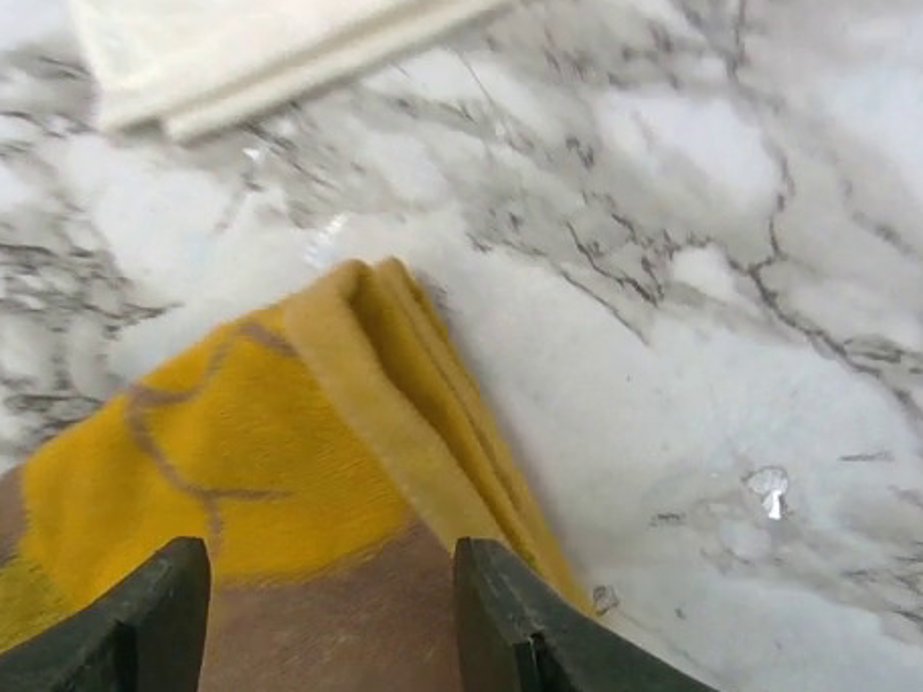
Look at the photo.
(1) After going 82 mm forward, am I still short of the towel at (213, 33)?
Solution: yep
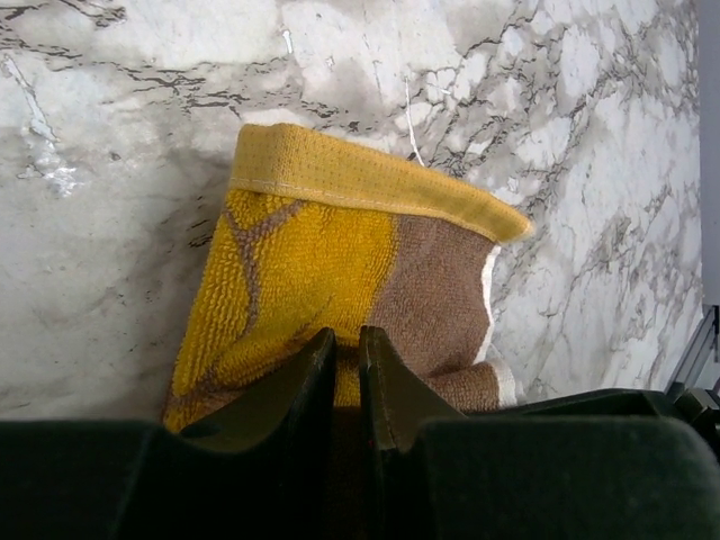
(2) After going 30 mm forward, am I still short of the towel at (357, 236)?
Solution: nope
